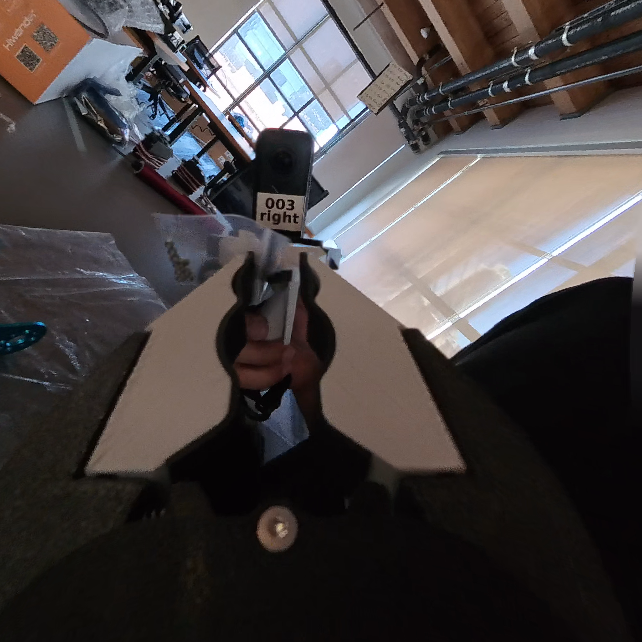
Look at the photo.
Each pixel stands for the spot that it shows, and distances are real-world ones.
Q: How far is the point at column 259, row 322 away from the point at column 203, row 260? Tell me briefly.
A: Somewhere around 0.096 m.
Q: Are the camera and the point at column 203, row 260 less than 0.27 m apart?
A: Yep
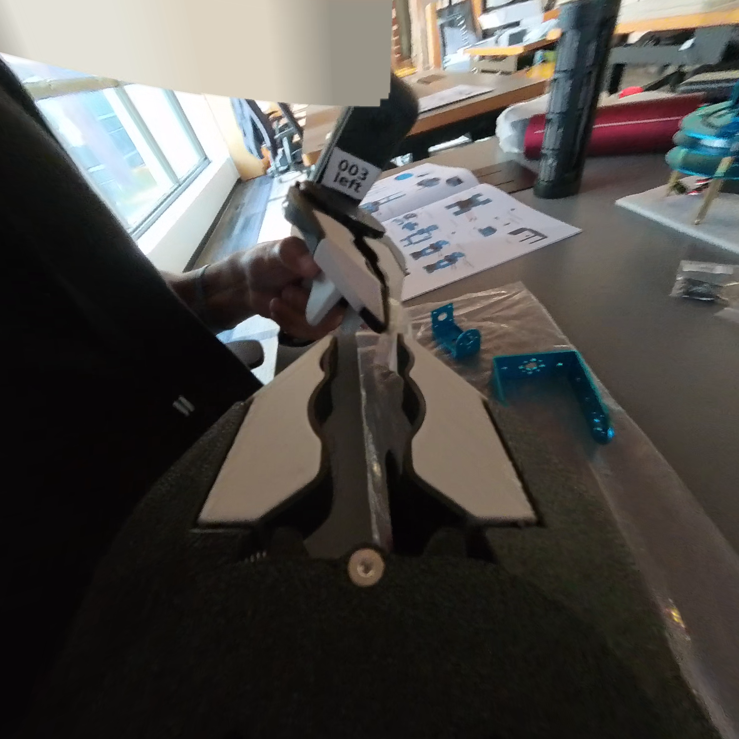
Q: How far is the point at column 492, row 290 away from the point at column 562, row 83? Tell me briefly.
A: Somewhere around 0.254 m.
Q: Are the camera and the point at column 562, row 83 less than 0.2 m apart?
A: Nope
